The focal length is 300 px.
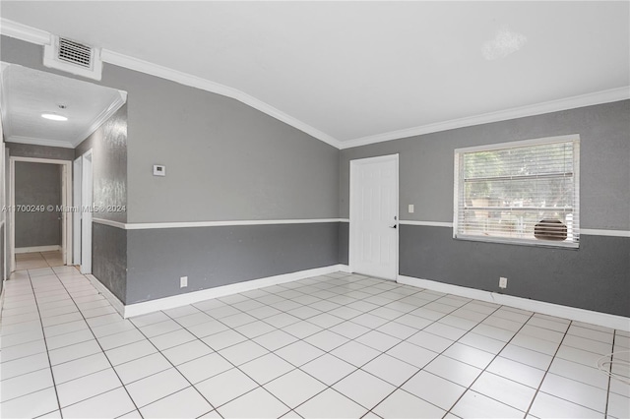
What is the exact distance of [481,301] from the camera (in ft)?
13.1

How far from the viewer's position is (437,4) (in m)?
2.27

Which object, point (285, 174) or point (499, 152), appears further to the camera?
point (285, 174)

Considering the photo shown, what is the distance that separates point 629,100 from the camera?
3.06 m

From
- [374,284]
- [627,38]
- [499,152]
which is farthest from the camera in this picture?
[374,284]

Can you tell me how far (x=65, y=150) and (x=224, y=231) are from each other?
14.0 feet

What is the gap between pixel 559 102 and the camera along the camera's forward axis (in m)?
3.40

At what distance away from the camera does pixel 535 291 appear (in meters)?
3.61

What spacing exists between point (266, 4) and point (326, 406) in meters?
2.98

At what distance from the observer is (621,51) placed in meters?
2.53

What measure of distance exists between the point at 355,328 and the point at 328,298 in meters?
1.02

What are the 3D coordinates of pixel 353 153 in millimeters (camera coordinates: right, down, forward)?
(721, -1031, 5574)

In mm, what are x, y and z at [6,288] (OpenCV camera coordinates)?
(-4433, 1138, 4320)

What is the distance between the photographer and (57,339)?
2764mm

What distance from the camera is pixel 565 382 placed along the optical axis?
2174mm

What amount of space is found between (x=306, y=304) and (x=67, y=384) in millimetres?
2367

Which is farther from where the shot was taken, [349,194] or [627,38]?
[349,194]

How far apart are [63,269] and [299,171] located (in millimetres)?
4741

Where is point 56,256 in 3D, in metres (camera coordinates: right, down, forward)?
(-5.98, 1.08, 6.96)

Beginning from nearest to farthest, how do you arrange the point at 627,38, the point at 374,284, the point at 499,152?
1. the point at 627,38
2. the point at 499,152
3. the point at 374,284

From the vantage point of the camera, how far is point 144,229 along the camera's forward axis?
344 centimetres

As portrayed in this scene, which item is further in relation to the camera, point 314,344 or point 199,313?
point 199,313

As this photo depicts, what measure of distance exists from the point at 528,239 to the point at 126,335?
15.0ft
